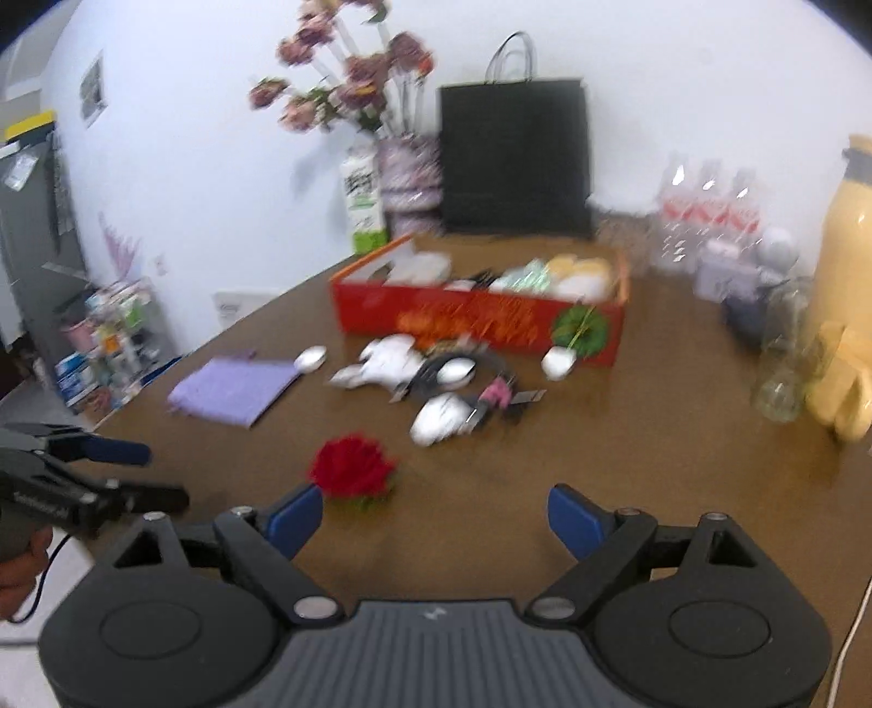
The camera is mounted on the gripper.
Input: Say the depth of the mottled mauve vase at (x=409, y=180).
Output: 654 mm from the camera.
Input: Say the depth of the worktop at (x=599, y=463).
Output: 283 mm from the camera.
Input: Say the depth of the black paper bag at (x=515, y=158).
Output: 566 mm from the camera.
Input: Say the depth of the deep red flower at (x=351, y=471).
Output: 263 mm from the camera.
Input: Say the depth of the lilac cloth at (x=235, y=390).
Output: 401 mm from the camera.
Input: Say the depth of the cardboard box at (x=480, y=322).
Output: 408 mm from the camera.
